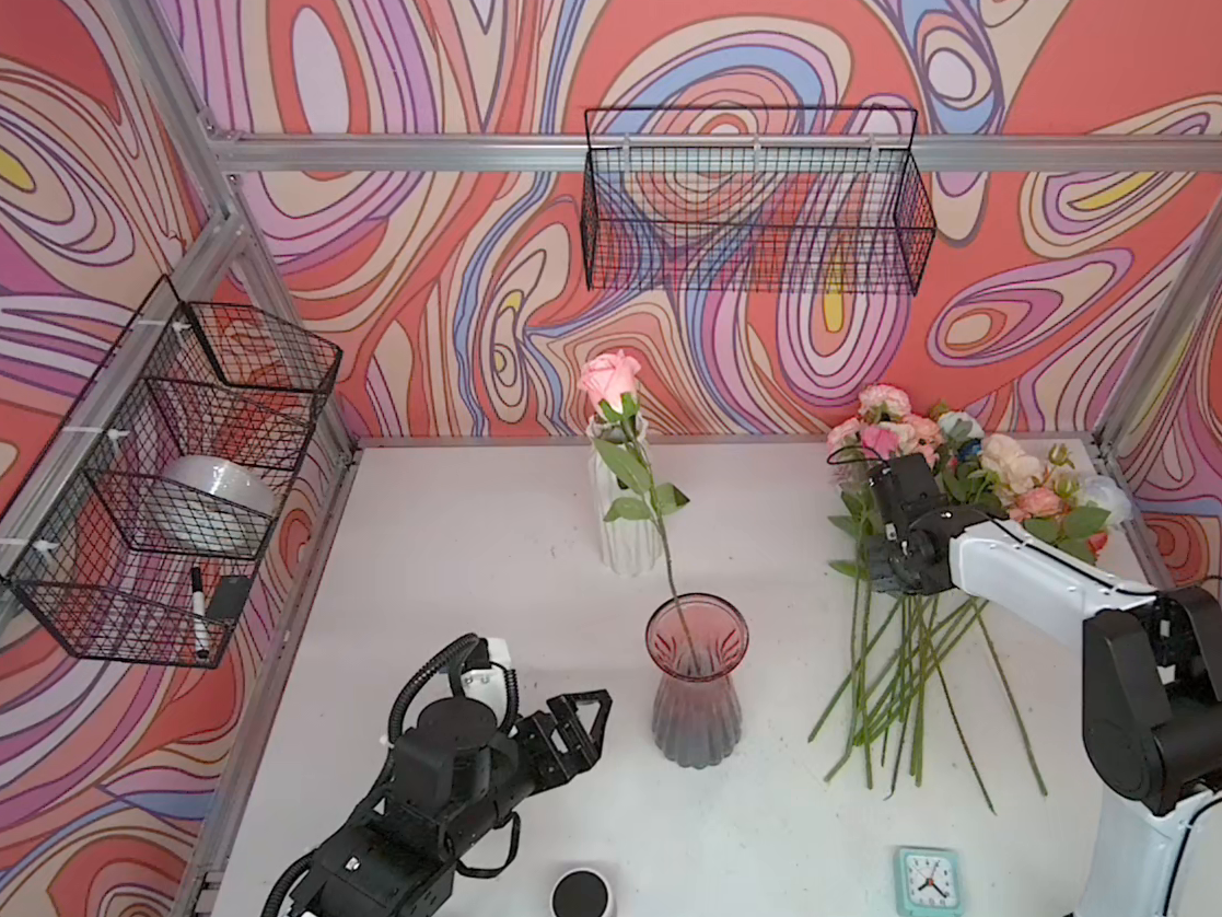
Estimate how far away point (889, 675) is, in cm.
97.7
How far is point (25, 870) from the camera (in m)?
0.662
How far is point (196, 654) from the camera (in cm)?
70.1
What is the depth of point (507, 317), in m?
1.120
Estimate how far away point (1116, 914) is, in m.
0.624
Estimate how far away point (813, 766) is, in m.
0.909
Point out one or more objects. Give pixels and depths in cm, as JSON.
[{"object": "pink grey glass vase", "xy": [696, 642], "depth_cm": 82.0}, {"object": "mint green small clock", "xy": [929, 879], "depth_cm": 80.9}]
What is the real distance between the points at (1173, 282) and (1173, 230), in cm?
8.3
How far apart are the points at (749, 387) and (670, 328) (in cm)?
16.0
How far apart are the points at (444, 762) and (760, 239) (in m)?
0.774
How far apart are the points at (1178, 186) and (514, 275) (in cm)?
84.3
